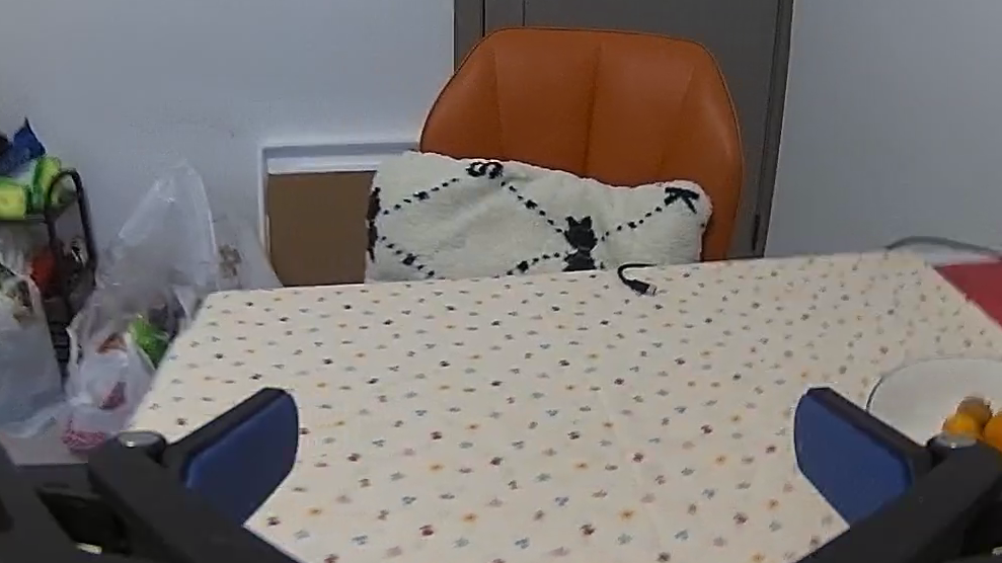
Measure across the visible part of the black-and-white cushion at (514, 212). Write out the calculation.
Physical span: about 48.0 cm
Endpoints: (368, 217), (710, 207)
Apparent span = sqrt((710 - 368)^2 + (217 - 207)^2) = 342 px
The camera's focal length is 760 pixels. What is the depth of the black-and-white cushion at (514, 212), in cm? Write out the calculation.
Distance from the camera = focal length * physical span / apparent span = 760 * 48.0 / 342 = 106.7 cm
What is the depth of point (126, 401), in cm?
138.9
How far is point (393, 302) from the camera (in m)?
0.646
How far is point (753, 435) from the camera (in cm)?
48.1
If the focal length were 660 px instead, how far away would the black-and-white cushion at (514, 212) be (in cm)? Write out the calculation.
Distance from the camera = focal length * physical span / apparent span = 660 * 48.0 / 342 = 92.6 cm
